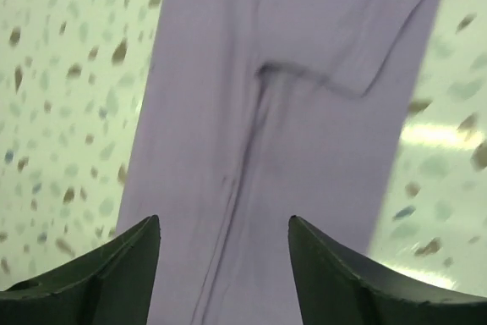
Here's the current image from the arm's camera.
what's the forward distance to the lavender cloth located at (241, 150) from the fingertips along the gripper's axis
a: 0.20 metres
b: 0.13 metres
b: 0.13 metres
